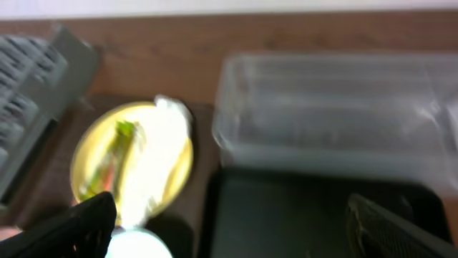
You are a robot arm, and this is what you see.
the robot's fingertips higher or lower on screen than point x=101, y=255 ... higher
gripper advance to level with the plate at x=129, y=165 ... 22.4 centimetres
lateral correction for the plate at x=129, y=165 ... left
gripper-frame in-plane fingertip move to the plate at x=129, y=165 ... left by 15.0 centimetres, then down by 12.6 centimetres
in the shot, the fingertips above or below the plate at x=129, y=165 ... below
